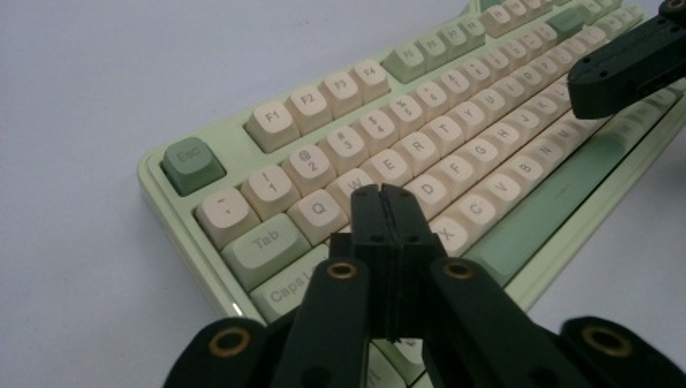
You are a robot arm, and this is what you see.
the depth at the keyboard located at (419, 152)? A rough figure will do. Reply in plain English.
0.16 m or so.
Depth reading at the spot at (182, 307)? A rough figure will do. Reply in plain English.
Around 0.14 m.
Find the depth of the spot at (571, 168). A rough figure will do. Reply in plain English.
Looks like 0.16 m.
